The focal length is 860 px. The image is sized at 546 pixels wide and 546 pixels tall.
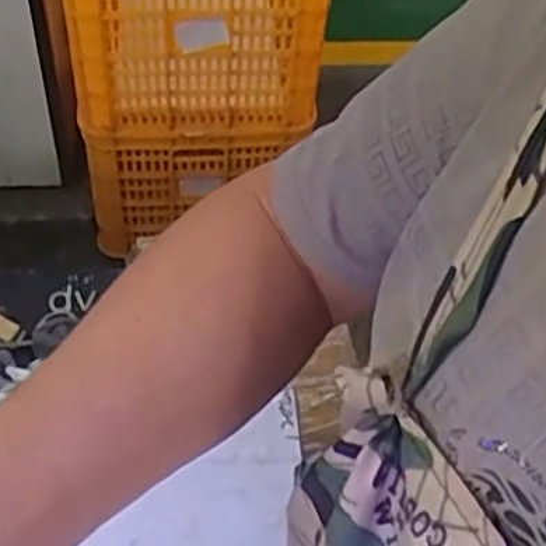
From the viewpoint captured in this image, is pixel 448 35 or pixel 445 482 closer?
pixel 445 482

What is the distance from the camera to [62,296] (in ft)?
3.132

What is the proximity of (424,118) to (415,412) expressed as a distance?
11.4 cm

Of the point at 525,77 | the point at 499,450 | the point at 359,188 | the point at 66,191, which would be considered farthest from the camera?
the point at 66,191

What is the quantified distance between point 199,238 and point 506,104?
0.167 meters

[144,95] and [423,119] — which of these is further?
[144,95]

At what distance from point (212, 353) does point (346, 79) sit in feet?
7.437

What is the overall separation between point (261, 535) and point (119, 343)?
1.282ft

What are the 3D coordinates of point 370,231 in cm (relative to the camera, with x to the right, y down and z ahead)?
(4.2, -1.8, 37.5)

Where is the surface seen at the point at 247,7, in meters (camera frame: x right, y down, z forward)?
(-0.040, -0.414, 1.322)

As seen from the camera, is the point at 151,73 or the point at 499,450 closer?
the point at 499,450

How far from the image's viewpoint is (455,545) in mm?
261

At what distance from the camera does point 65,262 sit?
1874 millimetres

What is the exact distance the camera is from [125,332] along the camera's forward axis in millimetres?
368

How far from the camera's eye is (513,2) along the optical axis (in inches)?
12.14

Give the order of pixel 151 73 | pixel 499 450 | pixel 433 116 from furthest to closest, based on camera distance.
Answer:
pixel 151 73
pixel 433 116
pixel 499 450

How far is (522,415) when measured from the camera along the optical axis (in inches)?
9.60

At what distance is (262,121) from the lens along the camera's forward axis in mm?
1544

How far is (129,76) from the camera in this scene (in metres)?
1.432

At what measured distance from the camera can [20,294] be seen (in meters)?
0.949

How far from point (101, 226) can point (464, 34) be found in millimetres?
1476

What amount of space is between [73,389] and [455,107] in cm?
18.1

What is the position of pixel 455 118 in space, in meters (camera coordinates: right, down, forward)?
(0.066, -0.056, 0.316)
